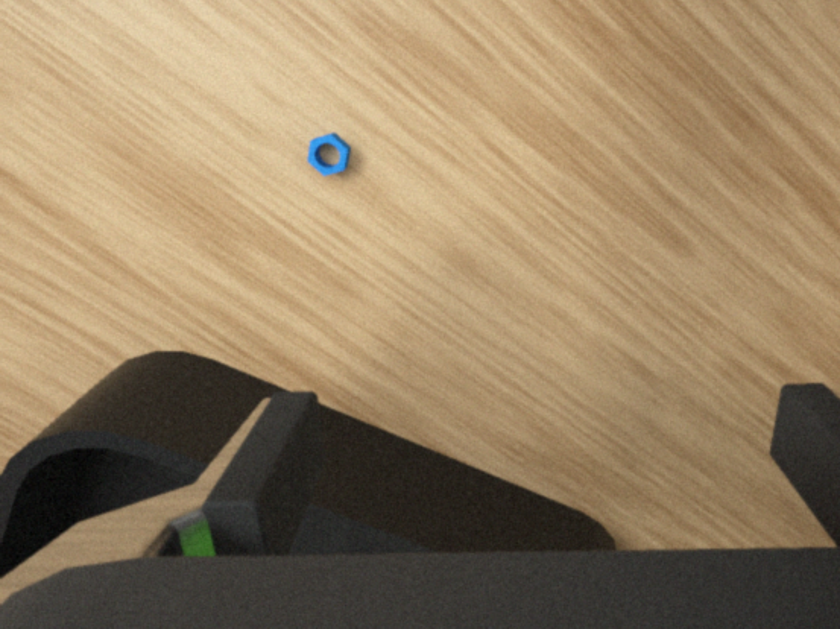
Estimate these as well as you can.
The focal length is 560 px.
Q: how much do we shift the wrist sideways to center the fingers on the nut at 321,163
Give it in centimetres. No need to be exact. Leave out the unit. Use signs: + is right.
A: -7
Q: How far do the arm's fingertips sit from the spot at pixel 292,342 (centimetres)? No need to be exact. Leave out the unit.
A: 16
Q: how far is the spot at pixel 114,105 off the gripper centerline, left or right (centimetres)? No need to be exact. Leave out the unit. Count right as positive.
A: -14
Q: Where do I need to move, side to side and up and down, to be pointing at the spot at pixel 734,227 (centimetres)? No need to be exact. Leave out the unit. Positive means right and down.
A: (8, 0)
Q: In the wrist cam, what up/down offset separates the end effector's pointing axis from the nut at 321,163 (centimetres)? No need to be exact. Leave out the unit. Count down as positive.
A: -3
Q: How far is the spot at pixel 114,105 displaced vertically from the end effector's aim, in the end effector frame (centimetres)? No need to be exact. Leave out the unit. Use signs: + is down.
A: -5
